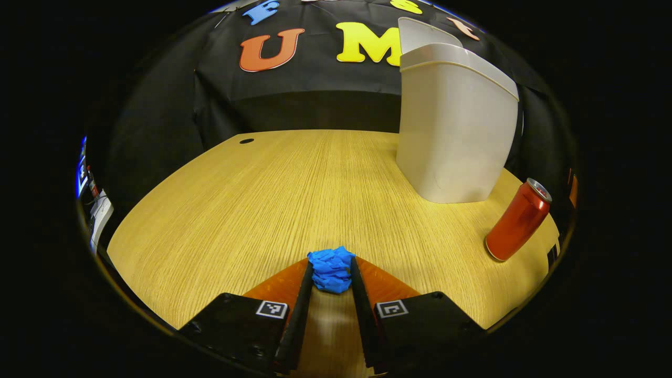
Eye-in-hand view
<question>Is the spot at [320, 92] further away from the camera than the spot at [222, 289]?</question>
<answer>yes</answer>
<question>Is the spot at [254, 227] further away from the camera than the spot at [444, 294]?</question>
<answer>yes</answer>
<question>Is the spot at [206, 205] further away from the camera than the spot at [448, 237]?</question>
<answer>yes</answer>
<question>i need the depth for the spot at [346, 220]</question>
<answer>The depth is 7.7 in.</answer>
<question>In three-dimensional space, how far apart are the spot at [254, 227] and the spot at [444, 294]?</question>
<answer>roughly 7.8 in</answer>
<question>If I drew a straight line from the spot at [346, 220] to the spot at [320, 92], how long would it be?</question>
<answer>About 21.4 in apart.</answer>
